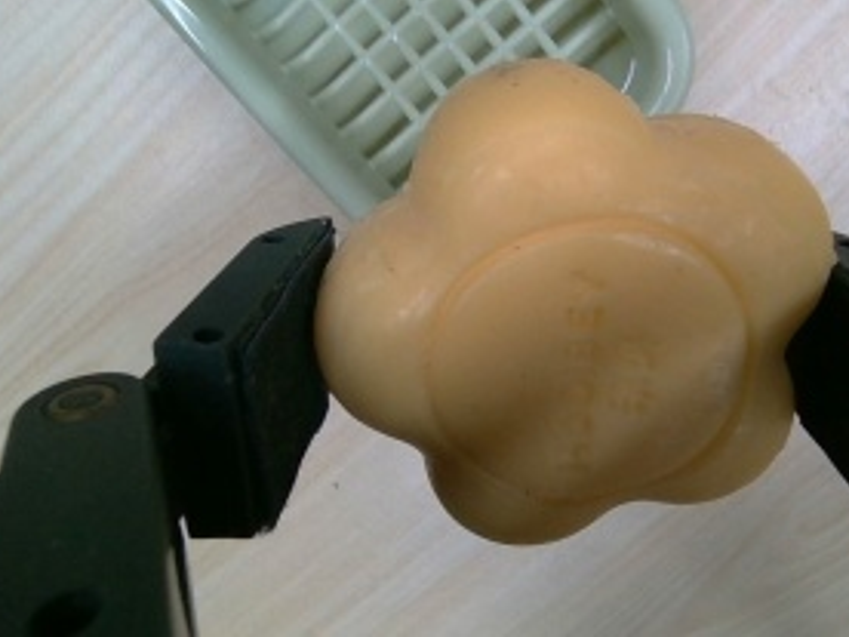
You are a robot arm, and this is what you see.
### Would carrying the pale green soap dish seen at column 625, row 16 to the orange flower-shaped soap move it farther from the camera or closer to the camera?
closer

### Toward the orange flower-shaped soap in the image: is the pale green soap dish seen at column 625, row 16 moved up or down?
down

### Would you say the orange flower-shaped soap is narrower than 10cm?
yes

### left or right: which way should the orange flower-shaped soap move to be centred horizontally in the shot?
left

